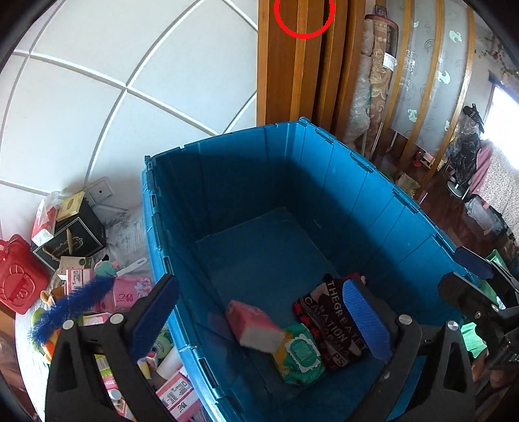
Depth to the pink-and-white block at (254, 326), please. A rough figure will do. 12 in
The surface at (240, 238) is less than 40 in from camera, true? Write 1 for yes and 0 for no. 1
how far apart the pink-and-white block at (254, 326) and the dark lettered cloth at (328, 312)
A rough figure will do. 7 in
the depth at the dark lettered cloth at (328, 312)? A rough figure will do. 15 in
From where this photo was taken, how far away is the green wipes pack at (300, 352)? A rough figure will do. 14 in
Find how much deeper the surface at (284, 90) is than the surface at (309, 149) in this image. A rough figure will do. 5 in
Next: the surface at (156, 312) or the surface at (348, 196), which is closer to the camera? The surface at (156, 312)
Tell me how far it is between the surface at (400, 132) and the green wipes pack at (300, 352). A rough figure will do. 56 in
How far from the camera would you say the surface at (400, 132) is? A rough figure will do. 40 in
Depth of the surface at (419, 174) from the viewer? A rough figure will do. 87 in
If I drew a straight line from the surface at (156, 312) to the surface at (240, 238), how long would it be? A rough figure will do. 20 in
